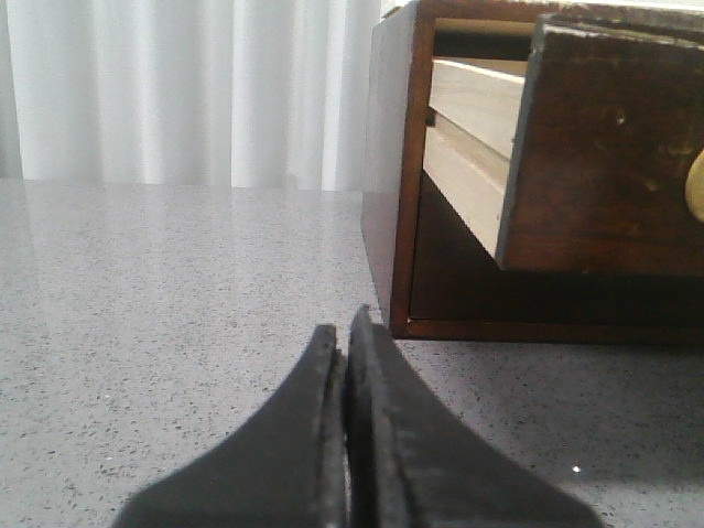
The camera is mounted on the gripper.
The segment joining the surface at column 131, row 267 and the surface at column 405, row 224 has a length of 25.6 centimeters.
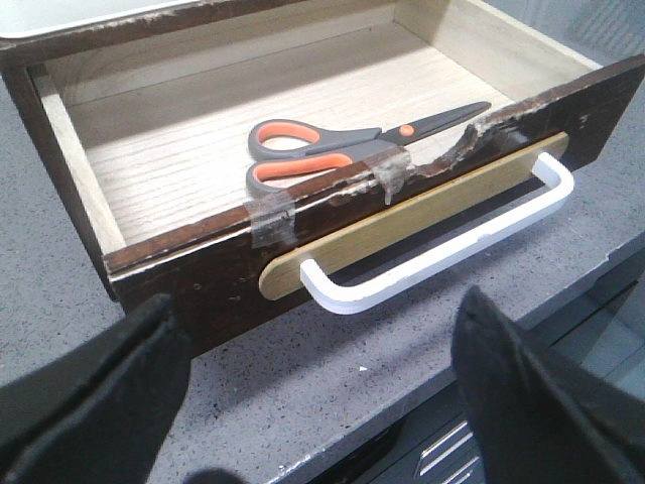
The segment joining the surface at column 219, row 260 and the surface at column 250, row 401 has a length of 17.1 centimeters.
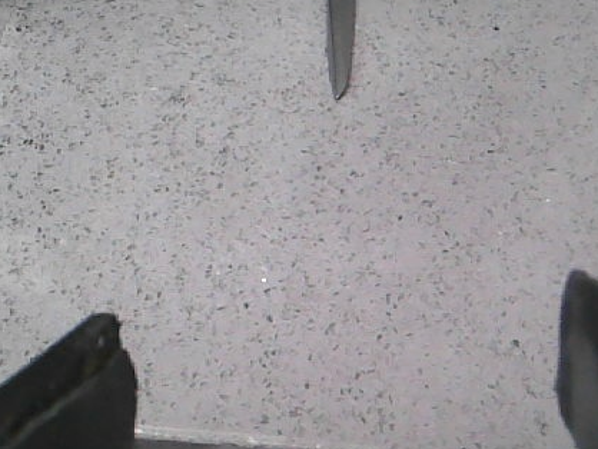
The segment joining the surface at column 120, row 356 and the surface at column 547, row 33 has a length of 31.6 centimeters.
